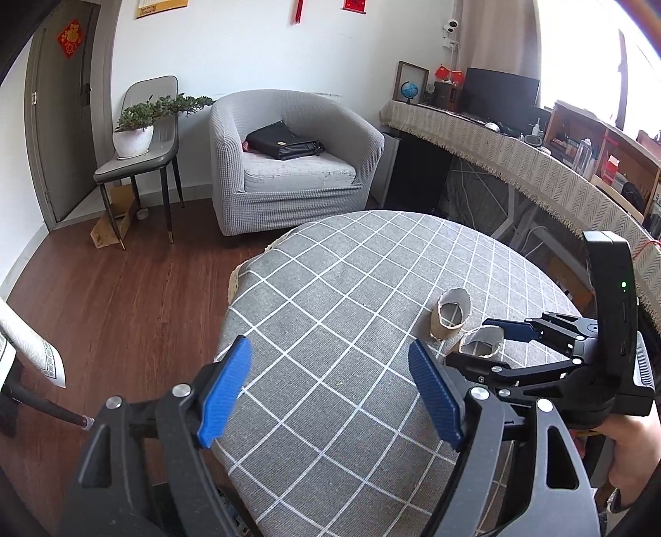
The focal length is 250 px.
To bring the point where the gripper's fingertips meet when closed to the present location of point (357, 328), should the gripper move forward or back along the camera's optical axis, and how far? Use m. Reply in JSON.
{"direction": "forward", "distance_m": 0.073}

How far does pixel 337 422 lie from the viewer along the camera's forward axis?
14.2 cm

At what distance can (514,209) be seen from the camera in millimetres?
954

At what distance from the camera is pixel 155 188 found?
1272 mm

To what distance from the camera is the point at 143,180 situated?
1194 mm

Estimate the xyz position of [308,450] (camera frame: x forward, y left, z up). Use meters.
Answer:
(0.126, 0.012, -0.107)

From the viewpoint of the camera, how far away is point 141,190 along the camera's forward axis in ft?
4.02

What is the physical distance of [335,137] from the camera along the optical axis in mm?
1098

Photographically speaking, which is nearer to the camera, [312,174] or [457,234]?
[457,234]

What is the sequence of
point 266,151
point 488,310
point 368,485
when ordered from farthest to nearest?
1. point 266,151
2. point 488,310
3. point 368,485

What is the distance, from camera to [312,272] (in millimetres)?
244

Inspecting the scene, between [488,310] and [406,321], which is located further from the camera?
[488,310]

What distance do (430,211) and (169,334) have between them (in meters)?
1.73

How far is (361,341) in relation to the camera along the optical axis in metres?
0.19

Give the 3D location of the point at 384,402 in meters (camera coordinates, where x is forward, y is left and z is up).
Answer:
(0.156, -0.039, -0.089)

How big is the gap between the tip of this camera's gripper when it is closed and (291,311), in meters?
0.08

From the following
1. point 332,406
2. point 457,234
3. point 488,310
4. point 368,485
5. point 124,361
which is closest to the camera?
point 368,485

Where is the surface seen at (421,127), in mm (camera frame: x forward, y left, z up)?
(1157, -507, 800)

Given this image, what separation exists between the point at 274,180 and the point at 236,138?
222 mm

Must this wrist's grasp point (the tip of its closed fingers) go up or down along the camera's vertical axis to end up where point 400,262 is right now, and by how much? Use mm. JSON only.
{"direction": "up", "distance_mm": 48}

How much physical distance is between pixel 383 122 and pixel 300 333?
1.67 m

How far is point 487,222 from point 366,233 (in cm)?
136.8

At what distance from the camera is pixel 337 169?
100.3 centimetres

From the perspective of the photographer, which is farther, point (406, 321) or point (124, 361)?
point (124, 361)

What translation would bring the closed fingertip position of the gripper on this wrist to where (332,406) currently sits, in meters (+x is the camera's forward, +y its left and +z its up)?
(0.020, -0.003, -0.053)

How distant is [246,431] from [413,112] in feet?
5.08

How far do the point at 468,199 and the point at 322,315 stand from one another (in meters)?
1.61
